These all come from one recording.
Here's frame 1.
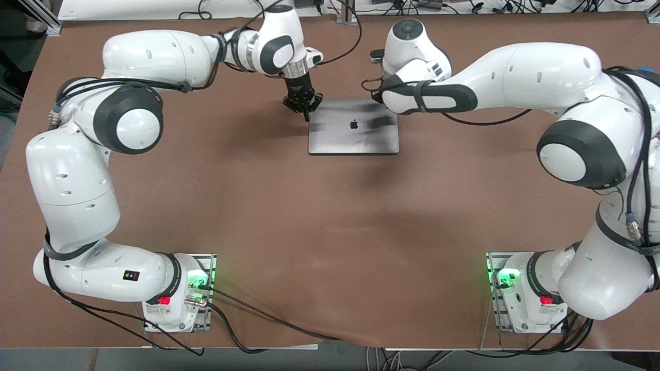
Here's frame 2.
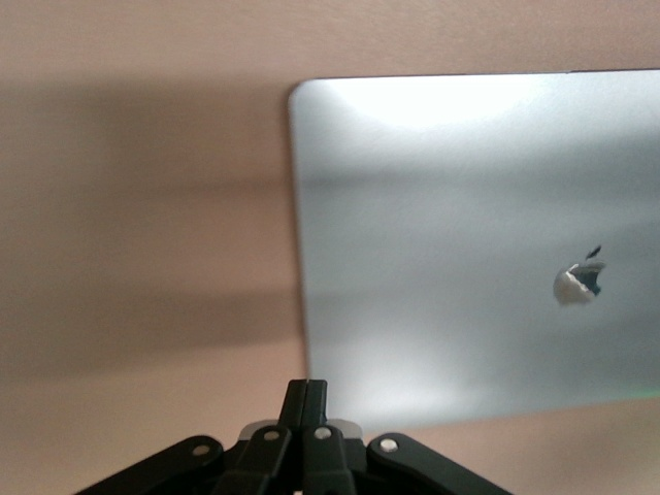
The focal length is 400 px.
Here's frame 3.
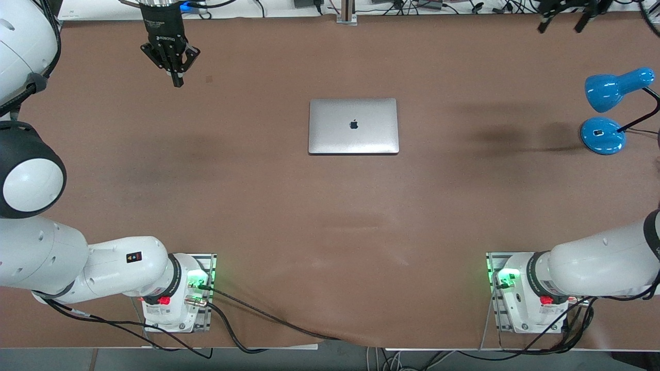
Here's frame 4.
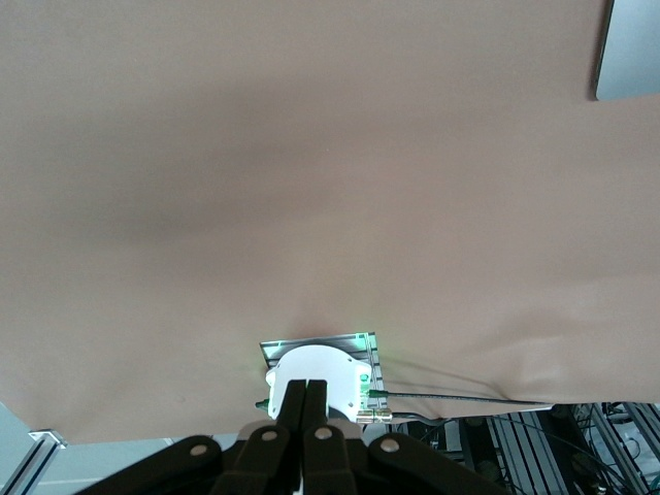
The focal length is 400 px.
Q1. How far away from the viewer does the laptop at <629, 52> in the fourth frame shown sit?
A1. about 400 mm

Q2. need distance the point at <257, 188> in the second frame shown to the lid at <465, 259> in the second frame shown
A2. about 112 mm

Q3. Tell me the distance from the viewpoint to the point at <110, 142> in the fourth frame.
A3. about 480 mm

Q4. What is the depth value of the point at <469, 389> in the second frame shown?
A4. about 252 mm

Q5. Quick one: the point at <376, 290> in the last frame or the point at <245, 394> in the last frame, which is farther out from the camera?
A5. the point at <245, 394> in the last frame

